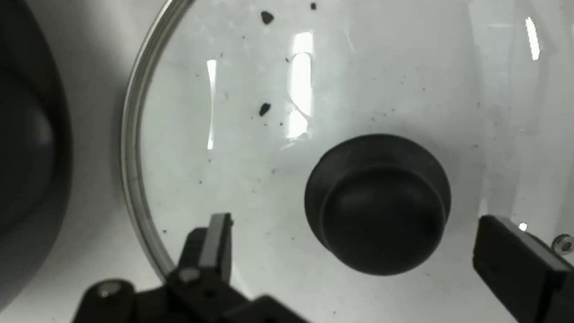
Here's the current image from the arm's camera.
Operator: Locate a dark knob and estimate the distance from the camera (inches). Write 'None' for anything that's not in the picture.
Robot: (x=382, y=222), 7.3 inches
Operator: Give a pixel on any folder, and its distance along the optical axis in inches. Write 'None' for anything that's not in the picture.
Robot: None
